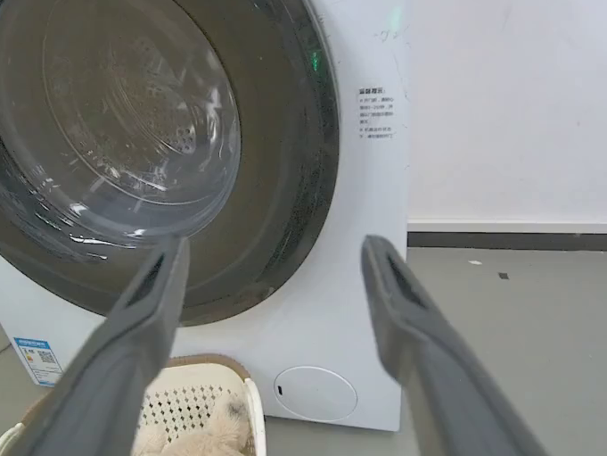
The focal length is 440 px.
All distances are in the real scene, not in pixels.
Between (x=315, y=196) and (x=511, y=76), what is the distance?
614mm

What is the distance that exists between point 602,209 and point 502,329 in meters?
0.355

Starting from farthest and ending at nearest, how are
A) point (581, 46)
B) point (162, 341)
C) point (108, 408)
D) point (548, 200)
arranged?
point (548, 200) → point (581, 46) → point (162, 341) → point (108, 408)

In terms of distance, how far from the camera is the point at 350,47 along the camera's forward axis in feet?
1.210

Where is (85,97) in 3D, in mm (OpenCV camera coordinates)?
(-253, -151, 482)

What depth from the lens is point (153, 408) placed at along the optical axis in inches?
23.62

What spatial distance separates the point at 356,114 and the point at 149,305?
0.342 m

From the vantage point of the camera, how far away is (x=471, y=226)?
98.0 cm

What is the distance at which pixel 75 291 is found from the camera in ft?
1.736

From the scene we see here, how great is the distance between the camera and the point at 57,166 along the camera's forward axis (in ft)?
1.732

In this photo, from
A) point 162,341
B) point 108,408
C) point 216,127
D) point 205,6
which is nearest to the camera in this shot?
point 108,408

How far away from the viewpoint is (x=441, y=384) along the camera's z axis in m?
0.074

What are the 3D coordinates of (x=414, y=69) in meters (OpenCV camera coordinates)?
(0.208, -0.300, 0.839)

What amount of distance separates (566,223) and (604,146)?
170 millimetres

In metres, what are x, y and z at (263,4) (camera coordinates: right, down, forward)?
(-0.031, -0.174, 0.334)

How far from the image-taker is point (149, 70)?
44.7 centimetres

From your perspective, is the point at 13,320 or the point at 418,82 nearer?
the point at 13,320

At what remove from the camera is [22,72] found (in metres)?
0.463

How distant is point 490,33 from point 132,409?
0.889m

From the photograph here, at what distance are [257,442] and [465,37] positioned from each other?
746 mm

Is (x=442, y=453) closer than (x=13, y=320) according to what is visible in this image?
Yes

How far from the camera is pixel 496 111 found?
856mm
